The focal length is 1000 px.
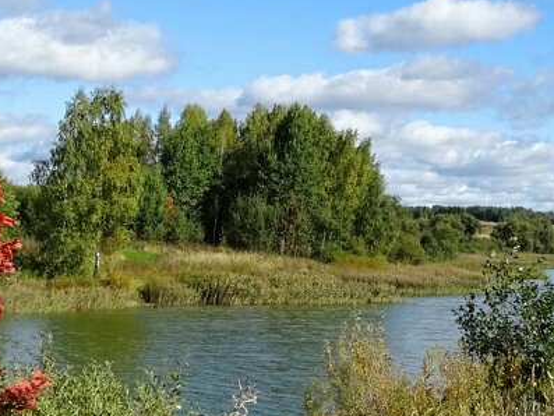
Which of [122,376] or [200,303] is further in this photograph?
[200,303]

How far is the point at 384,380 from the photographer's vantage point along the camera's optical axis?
11861 millimetres

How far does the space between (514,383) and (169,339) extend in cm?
1620

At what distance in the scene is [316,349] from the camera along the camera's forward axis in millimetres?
24946

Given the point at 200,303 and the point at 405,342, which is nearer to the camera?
the point at 405,342

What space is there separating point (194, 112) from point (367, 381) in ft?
186

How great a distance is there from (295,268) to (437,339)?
2562 centimetres

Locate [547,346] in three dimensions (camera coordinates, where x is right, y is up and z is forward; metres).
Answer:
(3.49, -1.79, 12.51)

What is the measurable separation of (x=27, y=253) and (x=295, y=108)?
20645 mm

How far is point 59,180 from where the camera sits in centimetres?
4333

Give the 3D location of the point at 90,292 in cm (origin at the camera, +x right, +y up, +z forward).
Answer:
(-717, -329, 3986)

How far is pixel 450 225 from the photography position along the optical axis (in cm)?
7861

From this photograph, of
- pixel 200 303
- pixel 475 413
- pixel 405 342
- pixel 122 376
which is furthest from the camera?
pixel 200 303

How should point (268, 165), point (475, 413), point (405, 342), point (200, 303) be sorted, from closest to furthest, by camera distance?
1. point (475, 413)
2. point (405, 342)
3. point (200, 303)
4. point (268, 165)

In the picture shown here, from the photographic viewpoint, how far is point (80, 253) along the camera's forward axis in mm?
43351

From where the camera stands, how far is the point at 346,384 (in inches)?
481

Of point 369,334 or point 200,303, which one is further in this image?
point 200,303

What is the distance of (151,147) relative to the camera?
64.1 meters

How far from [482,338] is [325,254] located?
4611 cm

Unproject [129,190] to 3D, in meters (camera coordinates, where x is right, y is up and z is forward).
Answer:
(-6.36, 0.76, 44.66)

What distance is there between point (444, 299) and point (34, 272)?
19702mm

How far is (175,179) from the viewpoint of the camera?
2394 inches

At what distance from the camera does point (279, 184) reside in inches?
2318
